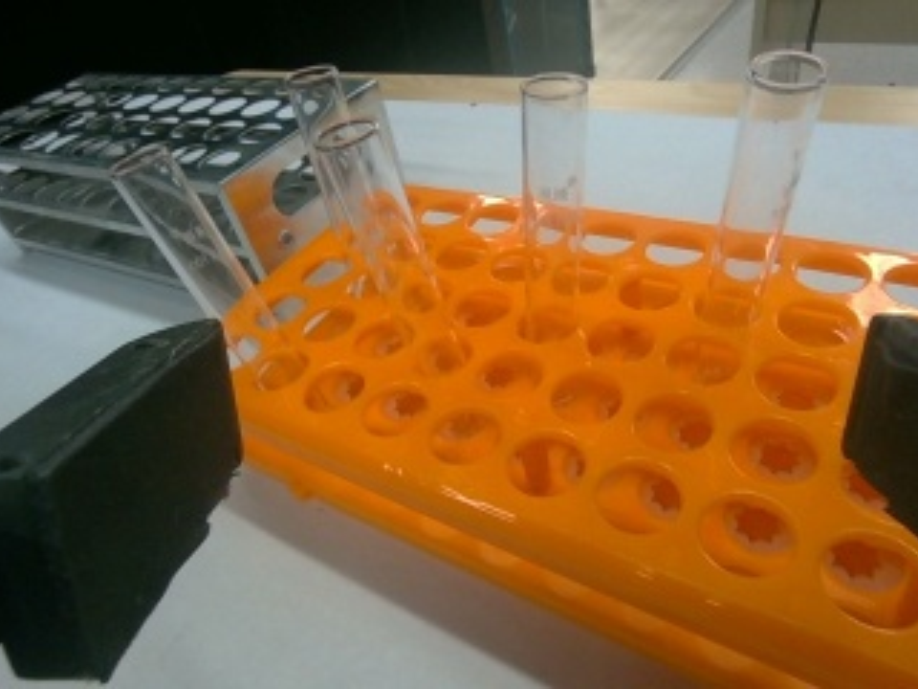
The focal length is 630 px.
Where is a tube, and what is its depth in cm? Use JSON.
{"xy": [552, 93], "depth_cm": 13.8}
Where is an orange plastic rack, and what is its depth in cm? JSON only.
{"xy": [609, 463], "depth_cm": 14.1}
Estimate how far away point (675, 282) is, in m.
0.184
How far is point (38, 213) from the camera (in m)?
0.337
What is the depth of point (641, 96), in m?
0.456
